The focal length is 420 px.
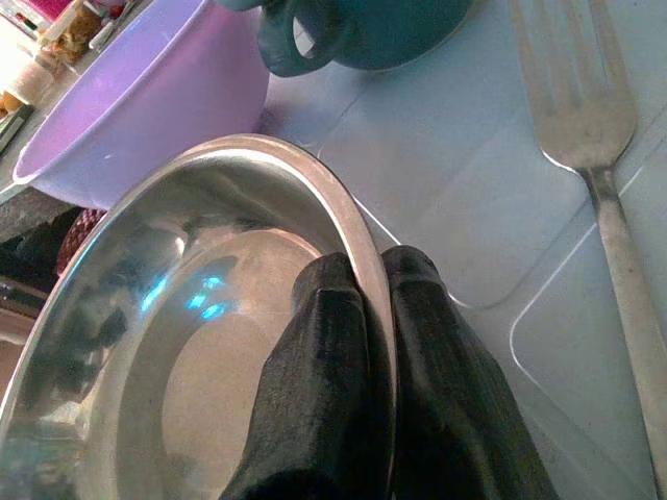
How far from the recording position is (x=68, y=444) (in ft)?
0.47

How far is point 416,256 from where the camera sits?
8.9 centimetres

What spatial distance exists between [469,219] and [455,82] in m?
0.06

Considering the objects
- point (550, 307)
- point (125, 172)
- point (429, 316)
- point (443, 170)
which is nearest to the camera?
point (429, 316)

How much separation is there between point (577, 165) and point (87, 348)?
0.17 meters

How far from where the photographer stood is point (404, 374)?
0.208 ft

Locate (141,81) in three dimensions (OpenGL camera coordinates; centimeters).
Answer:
(-7.0, 5.9, -15.3)

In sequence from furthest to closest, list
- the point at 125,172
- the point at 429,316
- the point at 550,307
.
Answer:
the point at 125,172
the point at 550,307
the point at 429,316

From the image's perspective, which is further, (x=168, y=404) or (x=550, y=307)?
(x=168, y=404)

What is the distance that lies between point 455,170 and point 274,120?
13.0 cm

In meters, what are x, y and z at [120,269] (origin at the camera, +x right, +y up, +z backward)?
(-0.080, -0.009, -0.159)

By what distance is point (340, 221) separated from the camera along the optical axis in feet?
0.29

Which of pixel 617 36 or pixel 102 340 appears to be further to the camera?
pixel 102 340

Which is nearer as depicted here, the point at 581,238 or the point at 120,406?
the point at 581,238

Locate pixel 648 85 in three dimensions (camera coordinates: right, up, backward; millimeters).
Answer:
(80, 40, -106)

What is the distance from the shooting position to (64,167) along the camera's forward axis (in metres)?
0.16

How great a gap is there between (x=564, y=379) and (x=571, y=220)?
40 mm

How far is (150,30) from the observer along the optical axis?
0.26 meters

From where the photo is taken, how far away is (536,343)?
9.6cm

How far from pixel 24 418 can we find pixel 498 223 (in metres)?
0.17

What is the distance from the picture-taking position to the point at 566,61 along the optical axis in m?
0.12

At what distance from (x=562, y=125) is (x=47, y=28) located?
114.0 centimetres

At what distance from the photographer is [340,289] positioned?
0.07 metres
